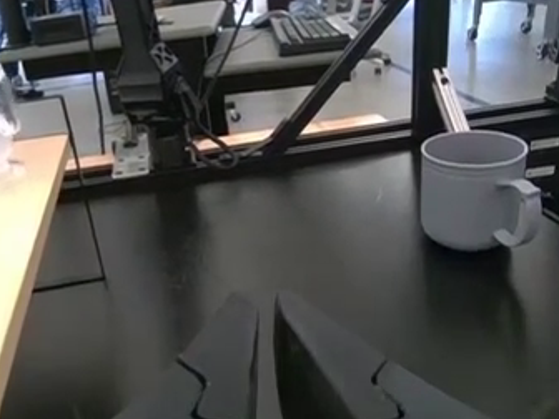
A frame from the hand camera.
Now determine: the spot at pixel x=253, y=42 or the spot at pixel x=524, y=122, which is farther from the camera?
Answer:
the spot at pixel x=253, y=42
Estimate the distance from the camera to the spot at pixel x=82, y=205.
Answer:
67.6 centimetres
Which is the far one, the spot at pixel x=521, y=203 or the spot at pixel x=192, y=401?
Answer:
the spot at pixel x=521, y=203
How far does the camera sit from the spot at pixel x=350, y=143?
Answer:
77.2 centimetres
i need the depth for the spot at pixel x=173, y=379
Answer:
6.7 centimetres
